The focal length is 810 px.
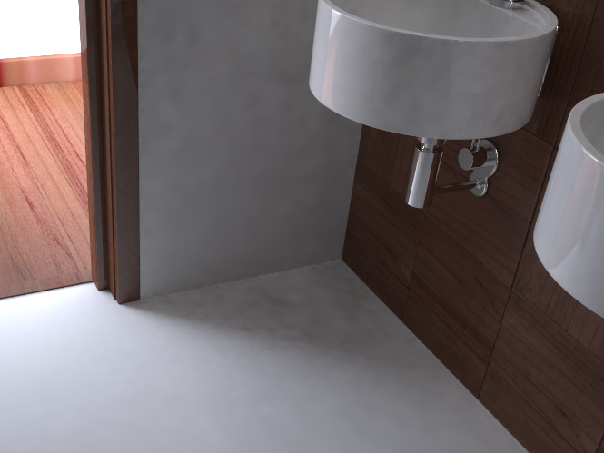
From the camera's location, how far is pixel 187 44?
1.79 metres

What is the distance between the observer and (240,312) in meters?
2.06

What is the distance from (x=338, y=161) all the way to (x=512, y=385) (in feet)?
2.44

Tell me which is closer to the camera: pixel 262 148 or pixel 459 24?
pixel 459 24

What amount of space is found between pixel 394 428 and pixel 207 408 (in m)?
0.41

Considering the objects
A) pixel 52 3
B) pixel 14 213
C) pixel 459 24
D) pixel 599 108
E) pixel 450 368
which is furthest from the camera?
pixel 52 3

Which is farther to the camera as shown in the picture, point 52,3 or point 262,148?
point 52,3

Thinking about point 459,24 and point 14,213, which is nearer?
point 459,24

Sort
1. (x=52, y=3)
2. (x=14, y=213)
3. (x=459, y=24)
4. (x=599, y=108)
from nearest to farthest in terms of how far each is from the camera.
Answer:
(x=599, y=108) → (x=459, y=24) → (x=14, y=213) → (x=52, y=3)

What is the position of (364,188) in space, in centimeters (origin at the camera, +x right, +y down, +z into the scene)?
(16, -10, 217)

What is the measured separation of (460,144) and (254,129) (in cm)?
50

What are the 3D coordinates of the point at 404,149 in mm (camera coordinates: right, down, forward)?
(246, -185, 1978)

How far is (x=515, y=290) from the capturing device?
170 centimetres

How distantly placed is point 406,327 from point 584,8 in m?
0.93

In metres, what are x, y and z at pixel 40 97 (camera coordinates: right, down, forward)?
(-1.03, -0.51, 3.14)

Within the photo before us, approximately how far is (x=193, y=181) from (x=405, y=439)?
2.58 ft

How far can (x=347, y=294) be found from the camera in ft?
7.17

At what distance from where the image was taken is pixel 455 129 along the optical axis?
1363 mm

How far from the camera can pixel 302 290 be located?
2182mm

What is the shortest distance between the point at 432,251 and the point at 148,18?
838 millimetres

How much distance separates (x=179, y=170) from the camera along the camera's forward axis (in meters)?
1.93

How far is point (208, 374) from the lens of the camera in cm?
184

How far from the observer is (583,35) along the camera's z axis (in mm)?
1455
